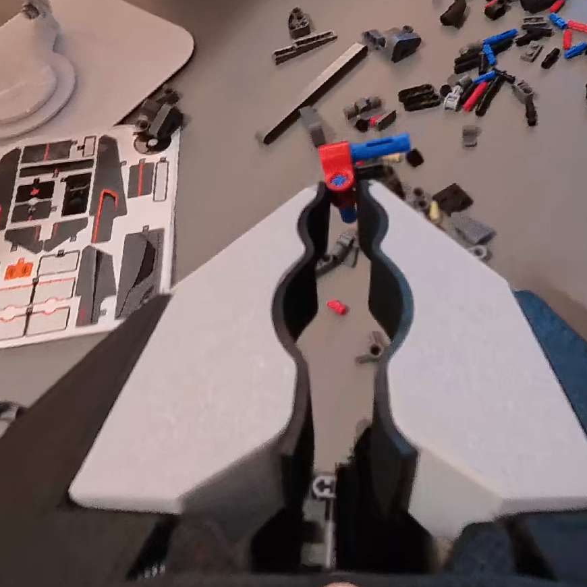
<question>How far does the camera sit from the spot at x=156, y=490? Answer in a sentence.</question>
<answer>The camera sees the spot at x=156, y=490 at a depth of 6.8 cm.</answer>
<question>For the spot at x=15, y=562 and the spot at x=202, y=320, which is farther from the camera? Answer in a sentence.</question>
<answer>Seen from the camera, of the spot at x=15, y=562 and the spot at x=202, y=320 the further one is the spot at x=202, y=320.</answer>
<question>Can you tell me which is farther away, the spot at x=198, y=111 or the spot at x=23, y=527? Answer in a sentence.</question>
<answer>Of the spot at x=198, y=111 and the spot at x=23, y=527, the more distant from the viewpoint is the spot at x=198, y=111.</answer>
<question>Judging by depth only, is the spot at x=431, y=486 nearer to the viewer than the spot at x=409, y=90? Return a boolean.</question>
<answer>True</answer>
